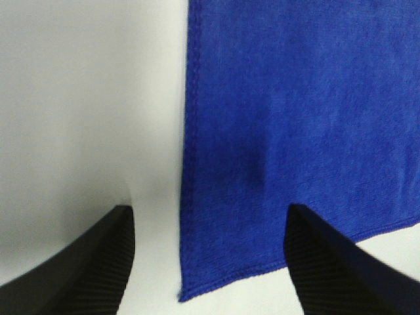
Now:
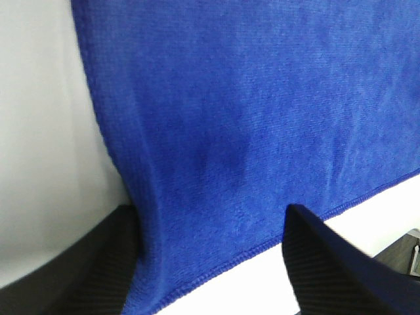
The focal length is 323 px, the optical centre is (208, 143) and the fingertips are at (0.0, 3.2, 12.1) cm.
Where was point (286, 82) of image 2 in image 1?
[361, 85]
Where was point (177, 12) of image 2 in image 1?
[271, 18]
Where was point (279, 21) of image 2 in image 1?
[356, 29]
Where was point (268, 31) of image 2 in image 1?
[346, 37]
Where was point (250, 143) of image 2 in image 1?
[326, 140]
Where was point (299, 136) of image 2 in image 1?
[372, 139]
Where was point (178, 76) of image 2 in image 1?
[268, 72]
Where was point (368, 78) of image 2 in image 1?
out of view
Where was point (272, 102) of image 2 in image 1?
[348, 102]
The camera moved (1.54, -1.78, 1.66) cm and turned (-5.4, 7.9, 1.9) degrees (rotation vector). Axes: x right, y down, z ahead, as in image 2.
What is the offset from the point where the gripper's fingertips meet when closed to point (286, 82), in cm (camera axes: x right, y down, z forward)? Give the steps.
Match in image 1: (361, 85)
Lens distortion: small
Without the rotation = (361, 85) rotated by (5.4, -7.9, -1.9) degrees = (310, 53)
Disparity in y = 53 - 82 = -29 px
Pixels from centre = 53 - 143 = -90 px
Depth = (focal length * move down - pixels from centre * move ahead) / disparity = (323 * (-1.78) - (-90) * 1.66) / (-29) = (-574.94 - (-149.4)) / (-29) = -425.54 / (-29) = 14.7 cm
Right of the camera = (x - centre x) * depth / focal length = (286 - 208) * 14.7 / 323 = 3.5 cm
Down from the camera = (y - centre y) * depth / focal length = (82 - 143) * 14.7 / 323 = -2.8 cm
Offset = (right, down, depth) - fingertips = (3.5, -2.8, 14.7) - (0.0, 3.2, 12.1) = (3.5, -6.0, 2.6) cm
Between the fingers? no
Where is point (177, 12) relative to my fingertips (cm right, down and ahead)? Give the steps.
Match in image 1: (271, 18)
Lens distortion: small
Without the rotation = (271, 18) rotated by (5.4, -7.9, -1.9) degrees = (223, -17)
Disparity in x = 223 - 177 = 46 px
Pixels from centre = 223 - 208 = 15 px
Depth = (focal length * move right - pixels from centre * move ahead) / disparity = (323 * 1.54 - 15 * 1.66) / 46 = (497.42 - 24.9) / 46 = 472.52 / 46 = 10.3 cm
Right of the camera = (x - centre x) * depth / focal length = (177 - 208) * 10.3 / 323 = -1.0 cm
Down from the camera = (y - centre y) * depth / focal length = (12 - 143) * 10.3 / 323 = -4.2 cm
Offset = (right, down, depth) - fingertips = (-1.0, -4.2, 10.3) - (0.0, 3.2, 12.1) = (-1.0, -7.4, -1.8) cm
Between the fingers? no
